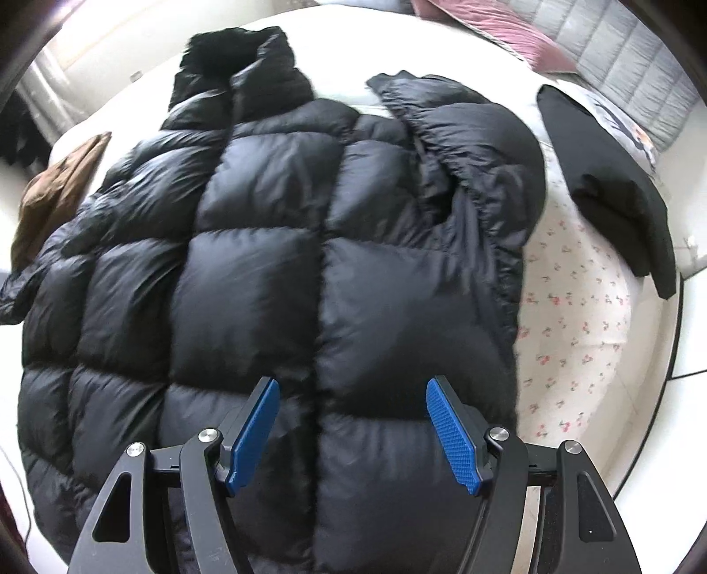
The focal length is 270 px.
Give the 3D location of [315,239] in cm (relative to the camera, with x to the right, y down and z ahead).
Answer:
(-3.1, -5.3, 20.7)

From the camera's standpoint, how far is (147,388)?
17.5 centimetres

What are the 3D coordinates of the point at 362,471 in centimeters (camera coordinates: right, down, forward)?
(0.5, 10.9, 15.6)

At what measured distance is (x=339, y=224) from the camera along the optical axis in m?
0.21

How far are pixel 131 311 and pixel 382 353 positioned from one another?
216 millimetres

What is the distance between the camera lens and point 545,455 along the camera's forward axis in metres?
0.06

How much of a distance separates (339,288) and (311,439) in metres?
0.10

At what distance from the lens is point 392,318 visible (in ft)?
0.59

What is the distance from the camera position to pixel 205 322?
0.18m

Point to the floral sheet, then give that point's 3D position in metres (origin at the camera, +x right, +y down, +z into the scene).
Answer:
(570,309), at (0.254, 0.003, 0.246)

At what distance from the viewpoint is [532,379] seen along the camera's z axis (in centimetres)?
23.0

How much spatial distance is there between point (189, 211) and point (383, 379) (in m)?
0.24

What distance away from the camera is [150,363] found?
0.18 m

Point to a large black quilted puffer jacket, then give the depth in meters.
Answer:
[274, 274], 0.189 meters

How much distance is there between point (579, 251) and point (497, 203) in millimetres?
205

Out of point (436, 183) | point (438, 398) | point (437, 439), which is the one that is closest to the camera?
point (438, 398)

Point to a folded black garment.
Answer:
(619, 194)

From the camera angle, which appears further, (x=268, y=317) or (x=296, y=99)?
(x=296, y=99)

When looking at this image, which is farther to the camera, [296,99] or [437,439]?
[296,99]

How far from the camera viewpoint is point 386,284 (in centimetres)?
18.7
